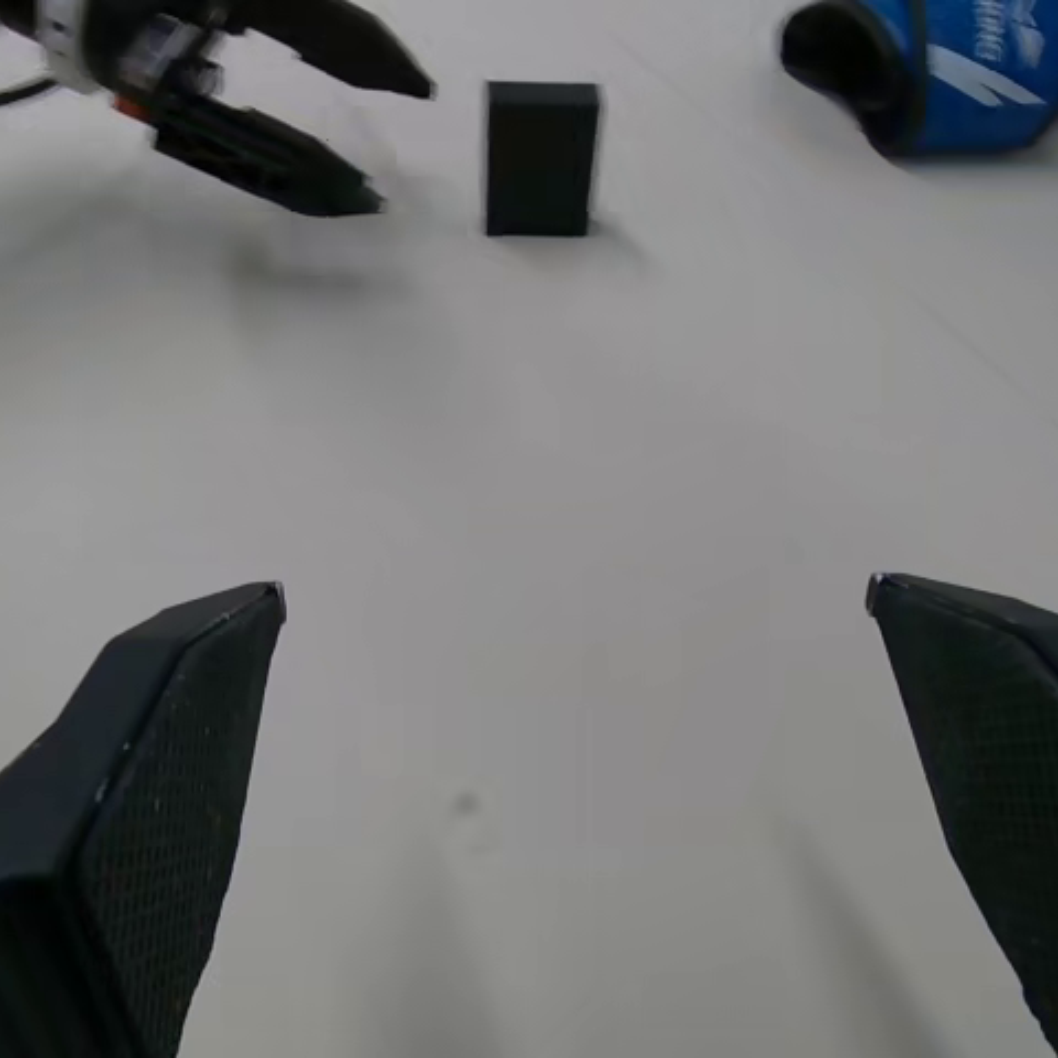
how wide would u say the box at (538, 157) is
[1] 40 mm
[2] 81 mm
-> 1
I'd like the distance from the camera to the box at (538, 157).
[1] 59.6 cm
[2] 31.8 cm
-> 2
